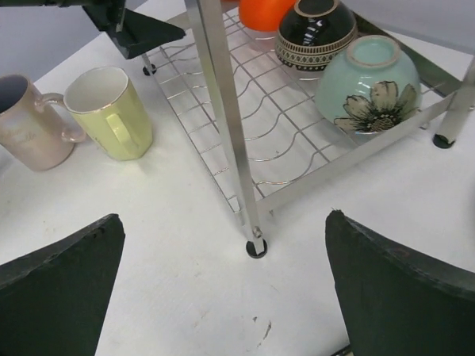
Of the rack at (278, 150) and the tan mug at (9, 112), the object with the smaller distance to the gripper's fingertips is the rack.
The tan mug at (9, 112), as compared with the yellow-green mug at (121, 136), is found further to the left in the image.
